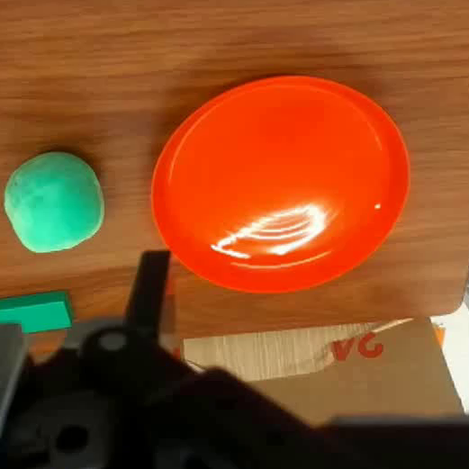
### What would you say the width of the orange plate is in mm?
183 millimetres

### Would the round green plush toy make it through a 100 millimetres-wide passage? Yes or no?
yes

